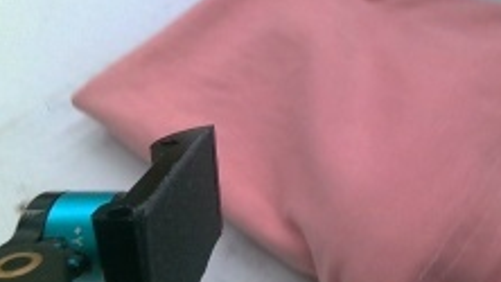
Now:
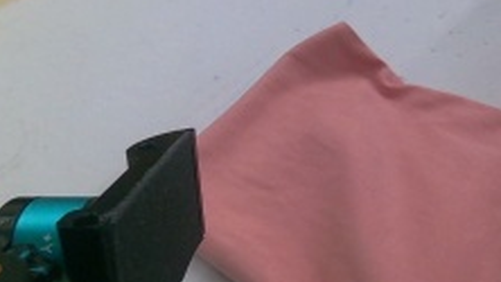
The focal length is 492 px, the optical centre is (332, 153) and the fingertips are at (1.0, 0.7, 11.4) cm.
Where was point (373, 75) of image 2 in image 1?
out of view
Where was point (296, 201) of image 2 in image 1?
[254, 100]
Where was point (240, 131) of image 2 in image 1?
[200, 33]
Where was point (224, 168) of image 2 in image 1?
[180, 70]
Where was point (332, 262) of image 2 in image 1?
[289, 162]
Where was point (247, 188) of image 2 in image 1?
[202, 89]
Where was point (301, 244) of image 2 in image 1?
[257, 146]
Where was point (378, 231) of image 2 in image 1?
[340, 124]
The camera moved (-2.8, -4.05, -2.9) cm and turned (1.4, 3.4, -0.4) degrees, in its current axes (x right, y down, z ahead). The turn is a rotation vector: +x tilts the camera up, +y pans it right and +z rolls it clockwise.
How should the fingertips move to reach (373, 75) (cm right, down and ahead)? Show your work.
In image 1: out of view, so can't triangulate
Depth by eye ≈ 29.1 cm
Right of the camera = (x − centre x) × depth / focal length = (373 − 332) × 29.1 / 492 = 2.4 cm
Down from the camera = (y − centre y) × depth / focal length = (75 − 153) × 29.1 / 492 = -4.6 cm
From the fingertips = (right, down, depth) − fingertips = (2.4, -4.6, 29.1) − (1.0, 0.7, 11.4) = (1.4, -5.3, 17.7) cm
Would closing now pinch that exact spot? no
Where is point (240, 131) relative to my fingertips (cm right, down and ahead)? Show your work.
In image 1: (200, 33)
Lens distortion: small
Corrected for the turn = (200, 33) rotated by (-1.4, -3.4, 0.4) degrees = (170, 43)
Parallax in y = 43 − 131 = -88 px
Pixels from centre = 43 − 153 = -110 px
Depth = (focal length × move down − pixels from centre × move ahead) / parallax = (492 × (-4.05) − (-110) × (-2.9)) / (-88) = (-1992.6 − 319) / (-88) = -2311.6 / (-88) = 26.3 cm
Right of the camera = (x − centre x) × depth / focal length = (240 − 332) × 26.3 / 492 = -4.9 cm
Down from the camera = (y − centre y) × depth / focal length = (131 − 153) × 26.3 / 492 = -1.2 cm
From the fingertips = (right, down, depth) − fingertips = (-4.9, -1.2, 26.3) − (1.0, 0.7, 11.4) = (-5.9, -1.9, 14.9) cm
Would closing now pinch that exact spot? no
